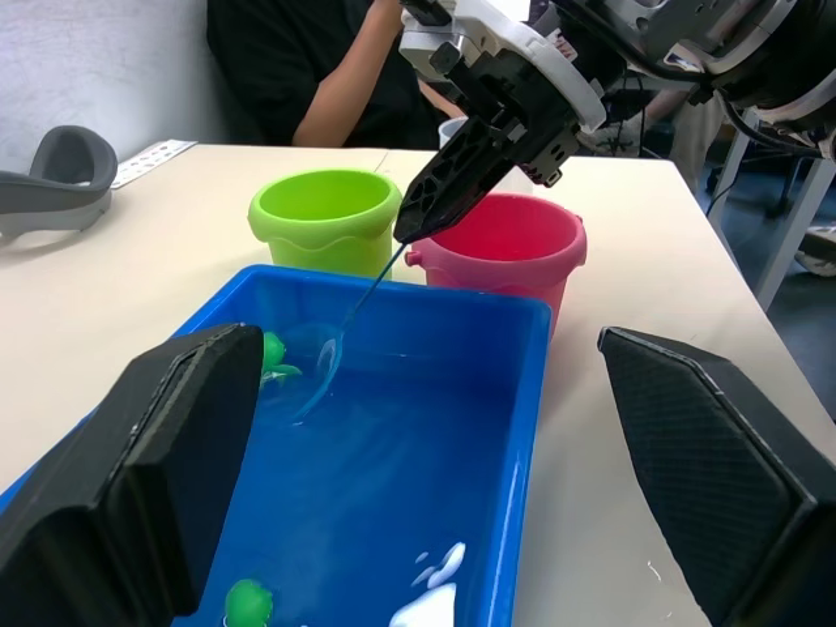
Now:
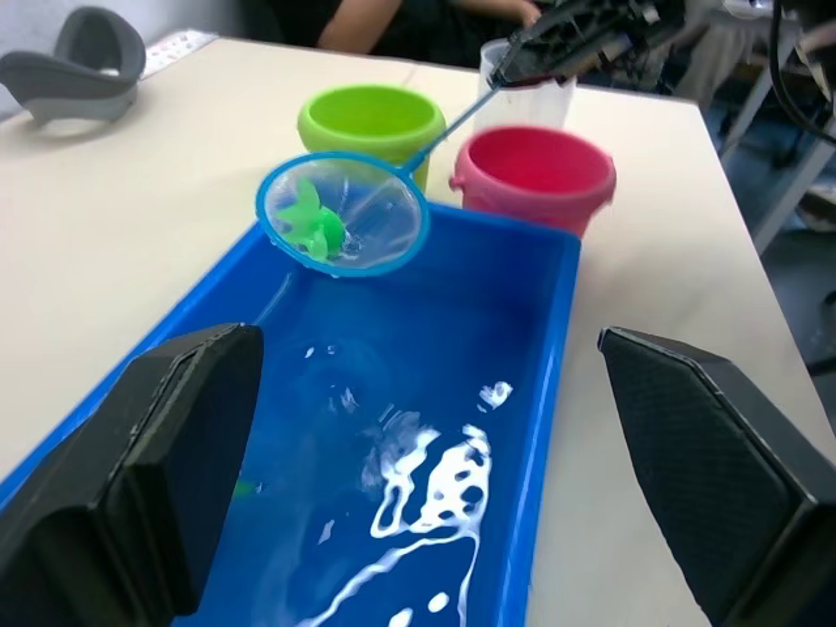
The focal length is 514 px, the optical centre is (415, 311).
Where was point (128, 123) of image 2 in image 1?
[99, 230]
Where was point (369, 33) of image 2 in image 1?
[340, 127]
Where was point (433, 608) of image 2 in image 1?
out of view
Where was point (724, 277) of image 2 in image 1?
[726, 333]
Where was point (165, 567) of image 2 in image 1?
on the gripper
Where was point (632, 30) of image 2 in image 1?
moved
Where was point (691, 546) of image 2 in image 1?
on the gripper
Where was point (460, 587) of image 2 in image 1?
out of view
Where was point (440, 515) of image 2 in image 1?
out of view
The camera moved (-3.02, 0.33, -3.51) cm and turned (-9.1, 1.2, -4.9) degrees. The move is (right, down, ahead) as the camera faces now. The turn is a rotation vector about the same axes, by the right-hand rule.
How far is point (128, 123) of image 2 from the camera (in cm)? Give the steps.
Match in image 1: (99, 230)
Lens distortion: small
Corrected for the turn = (99, 230) rotated by (9.1, -1.2, 4.9) degrees = (82, 112)
Parallax in x = 82 − 128 = -46 px
Pixels from centre = 82 − 415 = -333 px
Depth = (focal length × move right − pixels from centre × move ahead) ÷ parallax = (514 × (-3.02) − (-333) × (-3.51)) ÷ (-46) = (-1552.28 − 1168.83) ÷ (-46) = -2721.11 ÷ (-46) = 59.2 cm
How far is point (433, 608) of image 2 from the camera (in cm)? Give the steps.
Match in image 1: out of view, so can't triangulate
Estimated depth ≈ 21.3 cm
